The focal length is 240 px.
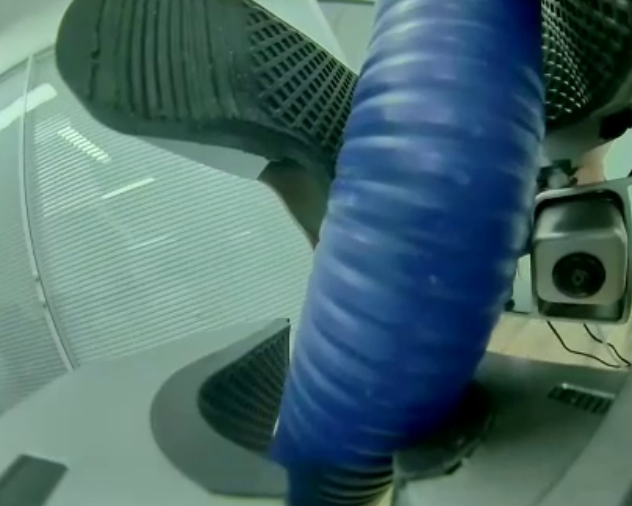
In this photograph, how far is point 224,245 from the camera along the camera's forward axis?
3.338 ft

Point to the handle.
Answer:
(434, 213)

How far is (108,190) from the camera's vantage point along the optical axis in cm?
83.9

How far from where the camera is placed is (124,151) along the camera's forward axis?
84.3 centimetres

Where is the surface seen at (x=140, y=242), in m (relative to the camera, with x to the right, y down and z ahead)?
(-0.778, -0.023, 0.909)

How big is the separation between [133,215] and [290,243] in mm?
728

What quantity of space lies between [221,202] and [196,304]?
18.62 inches

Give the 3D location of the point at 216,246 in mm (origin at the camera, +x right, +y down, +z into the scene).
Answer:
(-441, -19, 1010)

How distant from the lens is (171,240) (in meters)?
0.95

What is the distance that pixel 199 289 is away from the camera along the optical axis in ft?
3.31

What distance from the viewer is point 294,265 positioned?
1104 millimetres

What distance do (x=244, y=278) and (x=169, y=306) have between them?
36.6 cm

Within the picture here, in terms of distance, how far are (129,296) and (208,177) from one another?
653 millimetres

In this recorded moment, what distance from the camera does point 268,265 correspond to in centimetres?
107.5

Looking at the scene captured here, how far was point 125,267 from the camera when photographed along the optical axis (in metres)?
0.89
